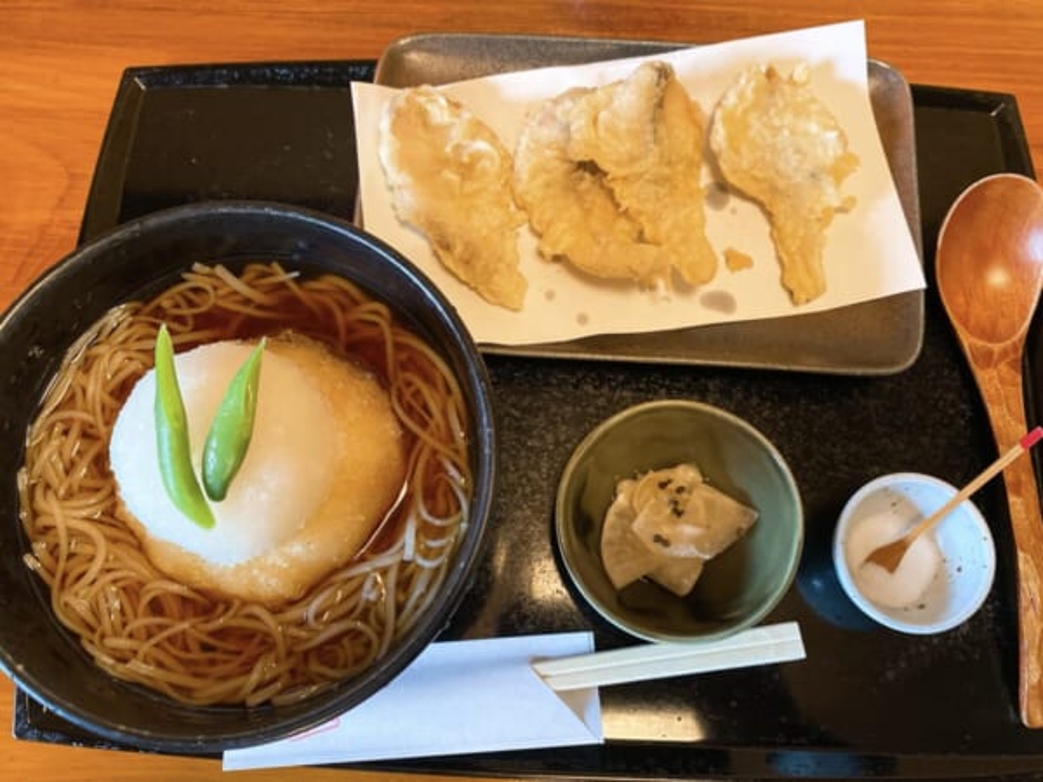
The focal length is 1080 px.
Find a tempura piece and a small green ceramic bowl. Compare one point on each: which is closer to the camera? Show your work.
Tempura piece: at (786, 165), depth ~ 44.9 cm
Small green ceramic bowl: at (727, 471), depth ~ 40.3 cm
Compare the depths: 40.3 < 44.9
Closer to the camera: small green ceramic bowl
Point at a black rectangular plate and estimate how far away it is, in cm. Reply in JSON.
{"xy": [713, 341], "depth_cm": 42.6}
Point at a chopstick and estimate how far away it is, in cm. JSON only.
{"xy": [671, 657], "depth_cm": 37.5}
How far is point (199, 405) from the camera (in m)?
0.334
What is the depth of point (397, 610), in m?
0.355
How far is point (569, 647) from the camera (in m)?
0.387
